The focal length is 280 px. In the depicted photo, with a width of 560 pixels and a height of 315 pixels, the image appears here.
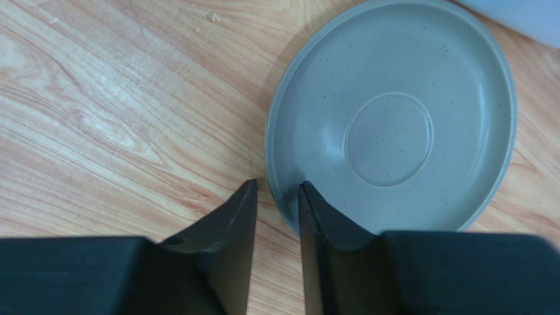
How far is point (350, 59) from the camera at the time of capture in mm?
146

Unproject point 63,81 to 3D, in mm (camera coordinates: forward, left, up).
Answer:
(126, 96, 34)

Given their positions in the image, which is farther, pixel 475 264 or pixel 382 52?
pixel 382 52

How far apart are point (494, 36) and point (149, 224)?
0.22 metres

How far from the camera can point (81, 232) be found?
5.57 inches

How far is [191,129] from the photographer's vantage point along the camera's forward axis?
0.14 m

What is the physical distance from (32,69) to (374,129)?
0.17 m

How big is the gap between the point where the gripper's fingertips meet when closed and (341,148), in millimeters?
44

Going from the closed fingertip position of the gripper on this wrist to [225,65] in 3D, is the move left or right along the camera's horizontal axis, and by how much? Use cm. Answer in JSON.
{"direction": "left", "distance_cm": 2.5}

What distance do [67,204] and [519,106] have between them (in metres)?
0.27

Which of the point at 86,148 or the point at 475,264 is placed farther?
the point at 86,148

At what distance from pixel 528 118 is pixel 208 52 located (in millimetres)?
202

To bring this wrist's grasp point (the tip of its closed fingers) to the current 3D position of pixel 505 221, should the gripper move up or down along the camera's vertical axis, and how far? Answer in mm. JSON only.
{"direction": "down", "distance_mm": 28}

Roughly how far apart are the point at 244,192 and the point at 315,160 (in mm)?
49

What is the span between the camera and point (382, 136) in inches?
6.38

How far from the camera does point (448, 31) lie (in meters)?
0.15

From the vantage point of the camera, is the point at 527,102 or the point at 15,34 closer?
the point at 15,34

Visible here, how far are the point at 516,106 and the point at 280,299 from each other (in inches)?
7.12

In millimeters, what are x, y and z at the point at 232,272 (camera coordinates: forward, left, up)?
(85, 13, -35)

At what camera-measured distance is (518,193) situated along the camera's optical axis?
19.2cm

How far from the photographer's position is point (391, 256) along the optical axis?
0.04 metres

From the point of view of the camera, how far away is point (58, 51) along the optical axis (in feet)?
0.40

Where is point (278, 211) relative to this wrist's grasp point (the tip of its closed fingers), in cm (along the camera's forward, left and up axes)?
(1.1, -0.2, -1.4)

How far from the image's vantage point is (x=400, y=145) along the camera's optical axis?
0.543 feet

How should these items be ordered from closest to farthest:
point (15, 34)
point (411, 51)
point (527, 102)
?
point (15, 34) → point (411, 51) → point (527, 102)

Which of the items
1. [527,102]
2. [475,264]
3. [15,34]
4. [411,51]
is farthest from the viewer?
[527,102]

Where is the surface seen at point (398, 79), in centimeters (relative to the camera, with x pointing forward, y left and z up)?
(15.4, -6.7, 4.2)
